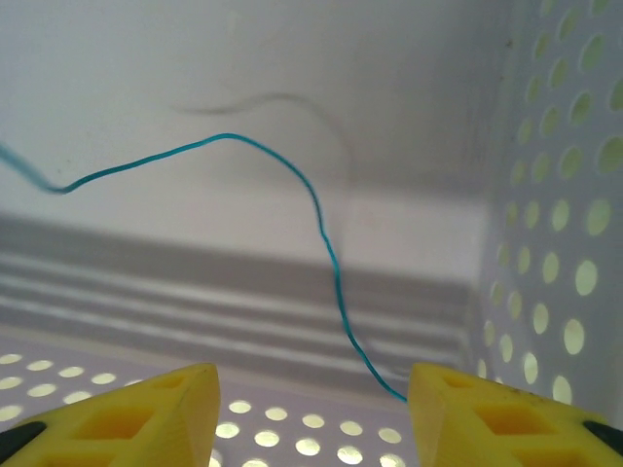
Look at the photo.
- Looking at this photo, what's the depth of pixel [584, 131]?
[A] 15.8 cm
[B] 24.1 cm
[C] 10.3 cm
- C
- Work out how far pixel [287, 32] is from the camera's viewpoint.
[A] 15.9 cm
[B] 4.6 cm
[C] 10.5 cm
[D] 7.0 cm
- A
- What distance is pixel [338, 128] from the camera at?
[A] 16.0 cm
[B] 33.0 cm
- A
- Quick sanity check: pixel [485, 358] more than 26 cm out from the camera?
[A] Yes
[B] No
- B
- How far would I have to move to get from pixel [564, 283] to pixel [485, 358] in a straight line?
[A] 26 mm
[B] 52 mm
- B
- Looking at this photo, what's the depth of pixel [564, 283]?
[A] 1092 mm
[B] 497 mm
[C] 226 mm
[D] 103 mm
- D
